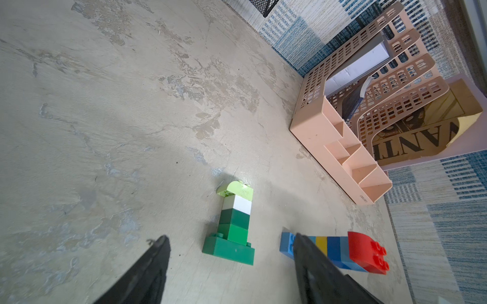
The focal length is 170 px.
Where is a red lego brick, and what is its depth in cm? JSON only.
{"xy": [367, 252], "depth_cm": 20.7}
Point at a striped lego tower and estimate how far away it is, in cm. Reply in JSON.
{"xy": [227, 245], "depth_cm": 21.0}
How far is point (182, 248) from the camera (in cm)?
21.0
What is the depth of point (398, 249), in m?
0.636
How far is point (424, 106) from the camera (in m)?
0.474
